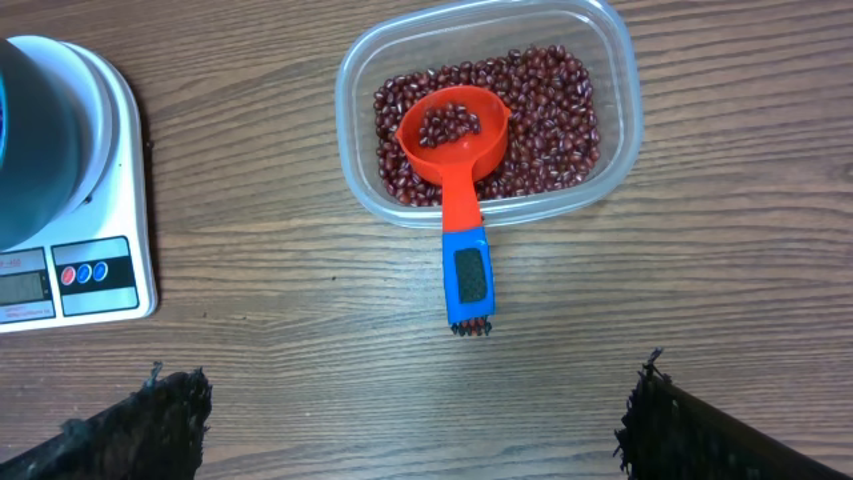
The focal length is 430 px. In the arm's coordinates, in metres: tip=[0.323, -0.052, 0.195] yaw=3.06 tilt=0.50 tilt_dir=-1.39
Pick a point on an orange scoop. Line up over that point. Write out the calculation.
Orange scoop: at (455, 164)
Going straight down, the gripper lands at: (456, 326)
Offset right in the image ~ -0.004 m
Offset up in the image ~ 0.082 m
Image right, in the arm's axes = (cos(yaw), sin(yaw)) = (cos(3.06), sin(3.06)) = (-0.997, 0.082)
Image up, in the arm's axes = (-sin(yaw), cos(yaw)) = (-0.082, -0.997)
Move = offset right * image right + offset up * image up = -0.004 * (-0.997, 0.082) + 0.082 * (-0.082, -0.997) = (-0.003, -0.082) m
New position = tip + move = (0.323, -0.052) + (-0.003, -0.082) = (0.320, -0.134) m
Length of the move = sqrt((-0.003)**2 + (-0.082)**2) = 0.082 m
Already lined up (within 0.02 m)? 0.082 >= 0.02, so no
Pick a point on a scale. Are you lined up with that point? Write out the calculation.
Scale: at (77, 272)
Going straight down, the gripper lands at: (456, 326)
Offset right in the image ~ -0.294 m
Offset up in the image ~ 0.019 m
Image right, in the arm's axes = (cos(yaw), sin(yaw)) = (cos(3.06), sin(3.06)) = (-0.997, 0.082)
Image up, in the arm's axes = (-sin(yaw), cos(yaw)) = (-0.082, -0.997)
Move = offset right * image right + offset up * image up = -0.294 * (-0.997, 0.082) + 0.019 * (-0.082, -0.997) = (0.292, -0.043) m
New position = tip + move = (0.323, -0.052) + (0.292, -0.043) = (0.615, -0.095) m
Length of the move = sqrt(0.292**2 + (-0.043)**2) = 0.295 m
Lined up (within 0.02 m)? 0.295 >= 0.02, so no
